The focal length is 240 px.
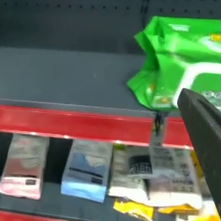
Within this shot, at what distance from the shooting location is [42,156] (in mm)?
710

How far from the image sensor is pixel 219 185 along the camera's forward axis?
104 millimetres

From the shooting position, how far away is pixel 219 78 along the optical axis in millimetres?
290

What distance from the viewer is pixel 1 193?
2.158 feet

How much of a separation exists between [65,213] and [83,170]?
128mm

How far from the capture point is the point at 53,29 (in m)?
0.472

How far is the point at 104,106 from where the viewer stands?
1.102 feet

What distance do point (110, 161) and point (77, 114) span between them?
0.442 m

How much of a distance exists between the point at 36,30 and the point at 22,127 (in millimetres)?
226

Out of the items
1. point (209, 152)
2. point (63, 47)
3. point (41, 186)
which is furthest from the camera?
point (41, 186)

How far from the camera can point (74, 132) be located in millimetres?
339

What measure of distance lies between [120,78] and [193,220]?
1.757 feet

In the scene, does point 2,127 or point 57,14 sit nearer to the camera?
point 2,127

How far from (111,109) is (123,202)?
0.470m

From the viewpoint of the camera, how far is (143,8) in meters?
0.525

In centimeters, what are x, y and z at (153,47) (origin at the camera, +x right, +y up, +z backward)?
(4.7, 7.2, -28.7)

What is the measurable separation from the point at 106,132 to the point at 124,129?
2.5cm

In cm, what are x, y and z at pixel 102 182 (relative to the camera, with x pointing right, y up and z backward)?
(-2.6, -20.6, -70.1)

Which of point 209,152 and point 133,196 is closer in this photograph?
point 209,152

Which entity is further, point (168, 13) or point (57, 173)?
point (57, 173)

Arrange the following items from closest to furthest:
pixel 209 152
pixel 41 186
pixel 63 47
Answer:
pixel 209 152 < pixel 63 47 < pixel 41 186

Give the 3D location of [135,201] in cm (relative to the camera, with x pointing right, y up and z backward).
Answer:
(6.5, -25.7, -71.5)

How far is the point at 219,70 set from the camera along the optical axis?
0.281 metres
